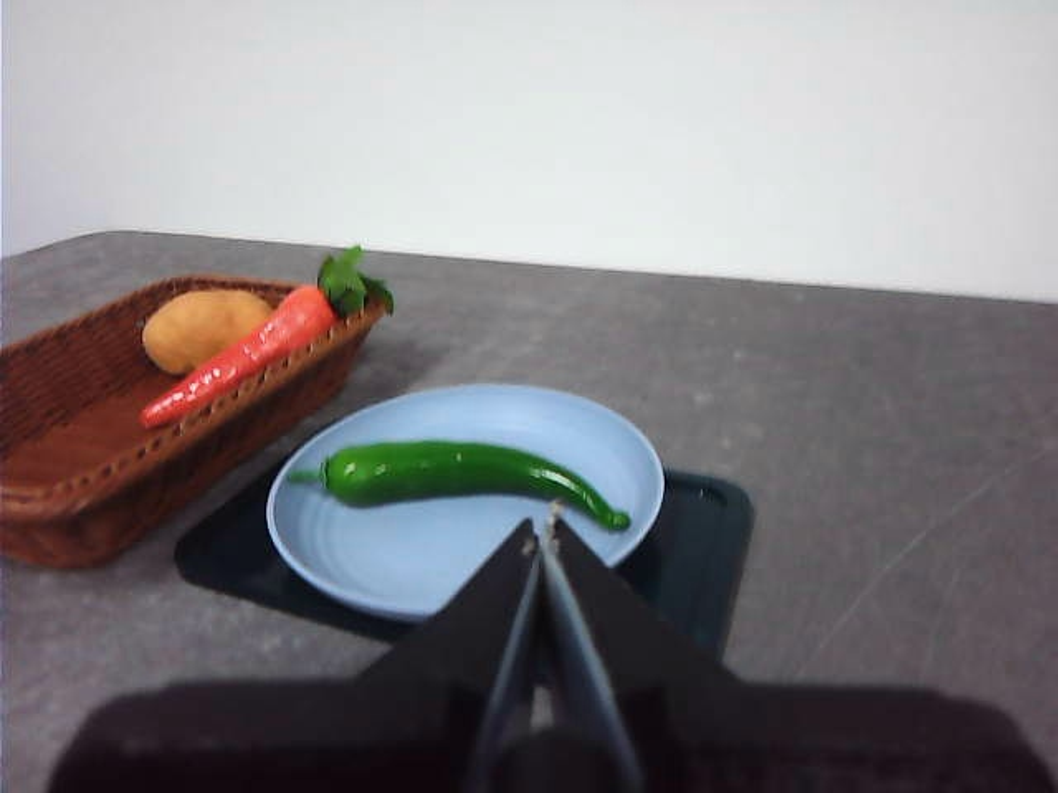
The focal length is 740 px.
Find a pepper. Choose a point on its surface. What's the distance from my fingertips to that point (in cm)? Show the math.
Where the fingertips would meet: pixel (548, 572), depth ≈ 12.3 cm
Pepper: pixel (372, 474), depth ≈ 39.5 cm
Ahead = object depth - fingertip depth = 39.5 - 12.3 = 27.2 cm
Right of the fingertips ≈ -9.1 cm
Down from the fingertips ≈ 1.3 cm
Total distance = sqrt(ahead^2 + right^2 + down^2) = sqrt(27.2^2 + (-9.1)^2 + 1.3^2) = 28.7 cm
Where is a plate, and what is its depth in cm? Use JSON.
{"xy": [390, 560], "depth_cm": 36.7}
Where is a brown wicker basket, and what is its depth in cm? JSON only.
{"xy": [93, 478], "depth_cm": 33.1}
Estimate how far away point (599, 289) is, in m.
0.731
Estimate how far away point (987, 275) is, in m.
0.680
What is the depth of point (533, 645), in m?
0.114
